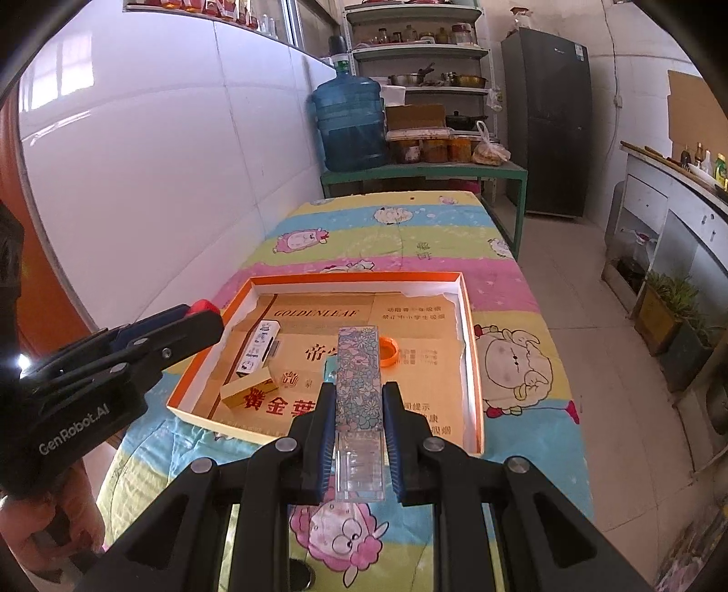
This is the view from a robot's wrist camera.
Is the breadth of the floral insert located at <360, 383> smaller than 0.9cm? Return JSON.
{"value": false}
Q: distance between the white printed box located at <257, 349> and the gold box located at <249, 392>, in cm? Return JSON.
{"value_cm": 5.6}
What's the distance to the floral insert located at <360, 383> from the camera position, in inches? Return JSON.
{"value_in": 4.6}
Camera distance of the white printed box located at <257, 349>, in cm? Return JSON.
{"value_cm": 30.0}
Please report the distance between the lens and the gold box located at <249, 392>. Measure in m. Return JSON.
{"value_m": 0.261}
